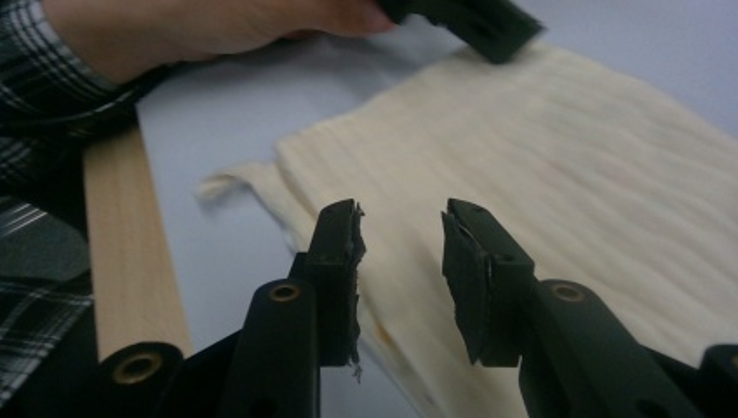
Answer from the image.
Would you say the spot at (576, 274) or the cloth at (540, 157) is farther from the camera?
I think the cloth at (540, 157).
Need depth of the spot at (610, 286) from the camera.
I'd estimate 12.6 cm.
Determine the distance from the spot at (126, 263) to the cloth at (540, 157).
~19.6 cm
